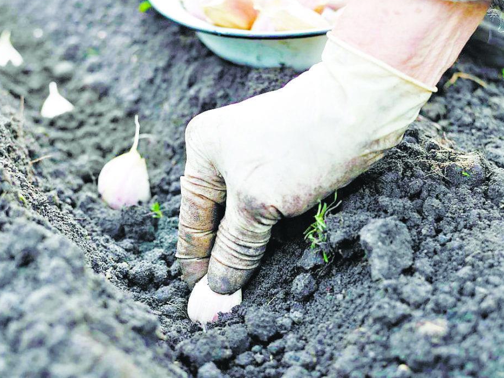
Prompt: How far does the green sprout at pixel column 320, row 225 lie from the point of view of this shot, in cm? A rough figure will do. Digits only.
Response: 36

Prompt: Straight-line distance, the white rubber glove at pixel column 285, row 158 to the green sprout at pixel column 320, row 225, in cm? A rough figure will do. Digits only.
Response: 4

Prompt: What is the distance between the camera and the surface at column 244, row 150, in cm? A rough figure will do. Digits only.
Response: 35

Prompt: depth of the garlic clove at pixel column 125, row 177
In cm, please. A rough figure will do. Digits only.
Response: 45

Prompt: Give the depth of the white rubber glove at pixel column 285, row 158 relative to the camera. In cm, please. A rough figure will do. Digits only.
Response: 34

